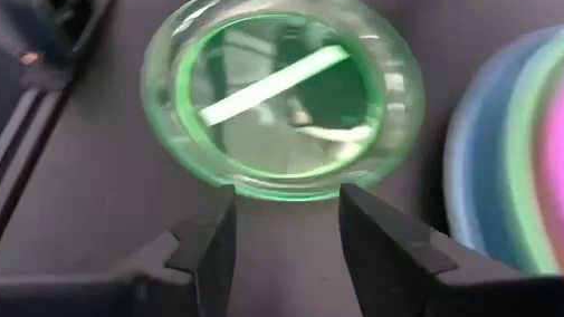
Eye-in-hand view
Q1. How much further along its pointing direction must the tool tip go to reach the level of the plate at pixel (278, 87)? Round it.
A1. Looks like 5 in.

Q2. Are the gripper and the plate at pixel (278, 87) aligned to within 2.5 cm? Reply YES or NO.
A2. YES

